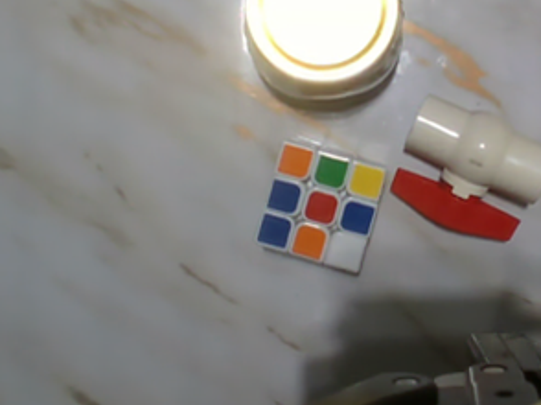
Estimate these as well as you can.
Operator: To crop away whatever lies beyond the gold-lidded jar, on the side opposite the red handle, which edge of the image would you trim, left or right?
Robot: left
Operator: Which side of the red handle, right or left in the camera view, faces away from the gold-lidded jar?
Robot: right
